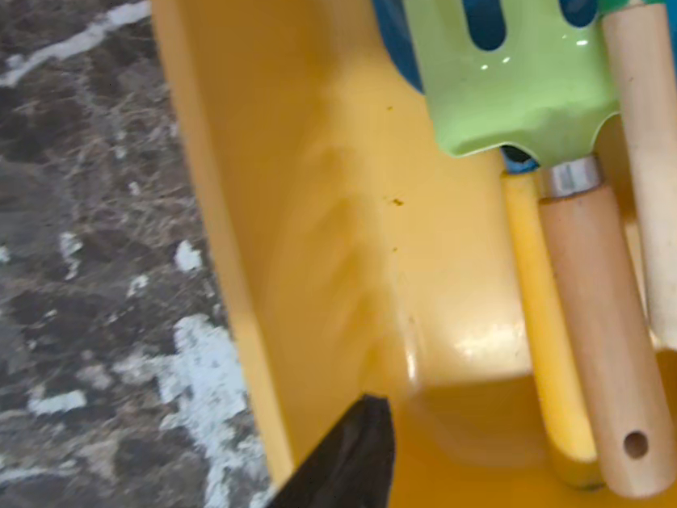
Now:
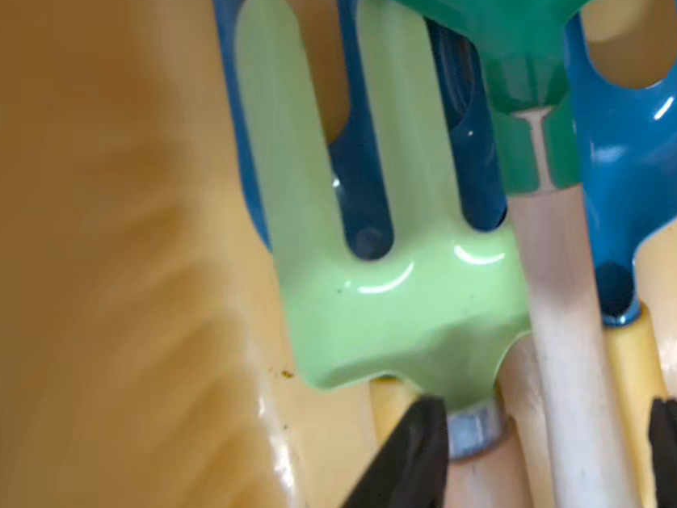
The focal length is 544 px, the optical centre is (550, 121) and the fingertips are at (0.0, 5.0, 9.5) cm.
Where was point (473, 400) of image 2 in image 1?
[576, 158]
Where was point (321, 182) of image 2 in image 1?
out of view
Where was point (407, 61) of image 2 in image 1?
out of view
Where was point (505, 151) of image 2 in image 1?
out of view
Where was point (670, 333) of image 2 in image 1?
out of view
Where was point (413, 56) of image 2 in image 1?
out of view
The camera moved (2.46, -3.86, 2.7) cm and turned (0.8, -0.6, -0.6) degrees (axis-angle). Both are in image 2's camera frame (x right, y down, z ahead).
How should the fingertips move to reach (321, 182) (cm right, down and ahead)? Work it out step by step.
In image 1: out of view, so can't triangulate
Depth by eye ≈ 12.3 cm
Right of the camera = (x − centre x) × depth / focal length = (321 − 550) × 12.3 / 544 = -5.2 cm
Down from the camera = (y − centre y) × depth / focal length = (182 − 121) × 12.3 / 544 = 1.4 cm
From the fingertips = (right, down, depth) − fingertips = (-5.2, 1.4, 12.3) − (0.0, 5.0, 9.5) = (-5.2, -3.6, 2.8) cm
Between the fingers? no
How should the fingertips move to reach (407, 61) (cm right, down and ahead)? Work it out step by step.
In image 1: out of view, so can't triangulate
Depth by eye ≈ 11.4 cm
Right of the camera = (x − centre x) × depth / focal length = (407 − 550) × 11.4 / 544 = -3.0 cm
Down from the camera = (y − centre y) × depth / focal length = (61 − 121) × 11.4 / 544 = -1.3 cm
From the fingertips = (right, down, depth) − fingertips = (-3.0, -1.3, 11.4) − (0.0, 5.0, 9.5) = (-3.0, -6.3, 1.9) cm
Between the fingers? no
